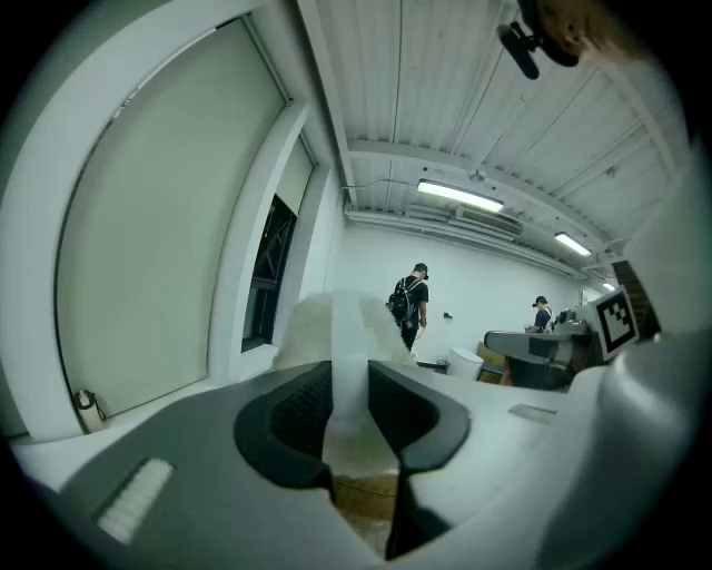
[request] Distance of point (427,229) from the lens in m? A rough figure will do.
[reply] 2.7
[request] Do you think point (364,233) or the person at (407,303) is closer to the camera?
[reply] person at (407,303)
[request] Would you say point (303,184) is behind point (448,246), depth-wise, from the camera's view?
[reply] no
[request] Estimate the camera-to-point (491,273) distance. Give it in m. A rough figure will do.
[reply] 2.9
